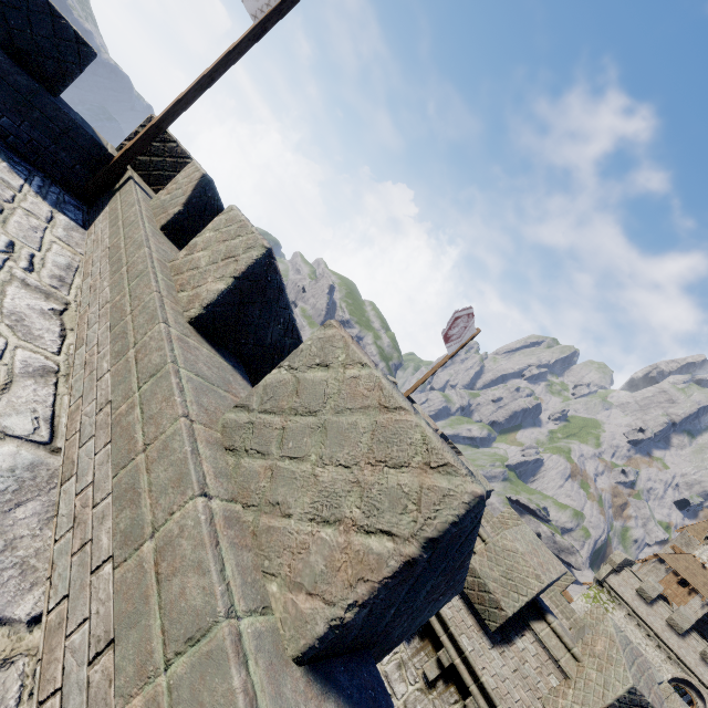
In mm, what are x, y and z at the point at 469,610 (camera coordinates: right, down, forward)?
(2924, 6477, 8953)

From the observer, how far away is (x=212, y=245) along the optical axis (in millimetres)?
3594

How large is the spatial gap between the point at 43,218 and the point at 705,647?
184 ft

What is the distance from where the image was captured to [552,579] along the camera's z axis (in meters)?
8.30

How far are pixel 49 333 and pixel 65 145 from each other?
180 inches

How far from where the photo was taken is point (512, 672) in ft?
26.3

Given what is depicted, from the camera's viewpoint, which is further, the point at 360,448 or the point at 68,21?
the point at 68,21

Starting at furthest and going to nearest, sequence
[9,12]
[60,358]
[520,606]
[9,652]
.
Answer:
1. [520,606]
2. [9,12]
3. [60,358]
4. [9,652]

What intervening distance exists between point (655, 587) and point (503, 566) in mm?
44084

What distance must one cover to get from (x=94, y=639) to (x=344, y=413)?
1414mm

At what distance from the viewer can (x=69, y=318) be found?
3.59 m

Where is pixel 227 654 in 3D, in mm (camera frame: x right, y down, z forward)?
(-422, 1002, 1181)

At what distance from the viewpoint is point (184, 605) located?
1.35 m

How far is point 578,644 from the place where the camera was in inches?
312

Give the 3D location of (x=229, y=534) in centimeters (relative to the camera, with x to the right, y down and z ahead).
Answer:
(-56, 81, 158)

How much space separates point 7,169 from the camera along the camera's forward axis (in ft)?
16.1

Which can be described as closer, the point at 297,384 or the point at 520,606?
the point at 297,384

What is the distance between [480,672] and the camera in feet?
27.1

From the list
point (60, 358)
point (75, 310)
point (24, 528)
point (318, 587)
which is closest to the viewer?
point (318, 587)

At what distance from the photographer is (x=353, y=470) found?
160cm

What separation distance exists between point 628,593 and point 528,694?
4374cm

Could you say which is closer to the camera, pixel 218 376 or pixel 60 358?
pixel 218 376

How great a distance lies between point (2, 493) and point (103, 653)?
3.80ft
